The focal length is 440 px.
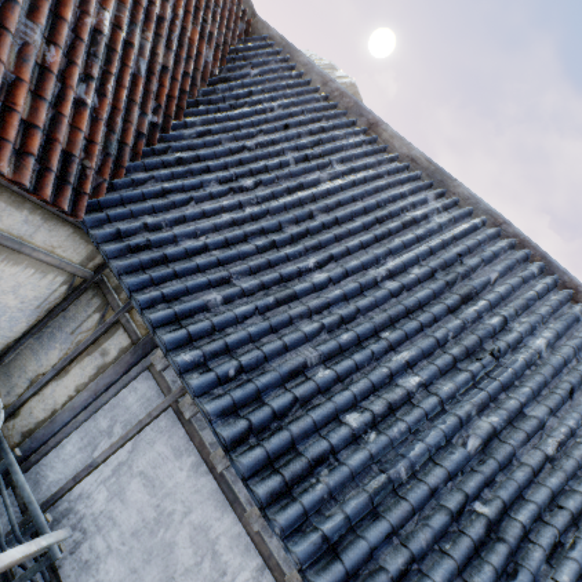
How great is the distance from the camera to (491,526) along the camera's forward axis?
115 inches

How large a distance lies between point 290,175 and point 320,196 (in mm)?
399

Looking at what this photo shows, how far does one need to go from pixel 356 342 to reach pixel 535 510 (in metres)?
1.61

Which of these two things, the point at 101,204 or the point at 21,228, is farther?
the point at 101,204

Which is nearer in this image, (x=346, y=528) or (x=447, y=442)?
(x=346, y=528)

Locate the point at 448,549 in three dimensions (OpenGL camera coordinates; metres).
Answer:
(0.95, -1.57, -2.73)

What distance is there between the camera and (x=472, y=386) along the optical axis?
363 centimetres

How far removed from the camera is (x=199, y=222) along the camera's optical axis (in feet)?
12.7

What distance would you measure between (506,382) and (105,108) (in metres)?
4.00

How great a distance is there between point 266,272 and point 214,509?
1992mm

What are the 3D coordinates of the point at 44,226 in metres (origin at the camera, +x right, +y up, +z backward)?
(-2.02, 0.52, -3.46)

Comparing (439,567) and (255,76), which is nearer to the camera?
(439,567)

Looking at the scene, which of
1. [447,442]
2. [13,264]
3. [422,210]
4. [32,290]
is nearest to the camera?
[447,442]

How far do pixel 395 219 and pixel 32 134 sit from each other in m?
3.37

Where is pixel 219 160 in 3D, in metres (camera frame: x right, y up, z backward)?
(-0.75, 1.34, -4.54)

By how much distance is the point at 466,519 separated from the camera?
2.91 meters

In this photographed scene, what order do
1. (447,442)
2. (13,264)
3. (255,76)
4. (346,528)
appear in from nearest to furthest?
(346,528) → (447,442) → (13,264) → (255,76)

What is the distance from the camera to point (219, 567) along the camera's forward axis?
3.38m

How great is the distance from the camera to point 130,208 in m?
3.63

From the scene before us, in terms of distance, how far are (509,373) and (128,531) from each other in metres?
3.46

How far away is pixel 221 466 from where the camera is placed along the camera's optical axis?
347 cm

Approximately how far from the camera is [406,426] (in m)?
3.15

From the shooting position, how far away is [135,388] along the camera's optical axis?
395 cm
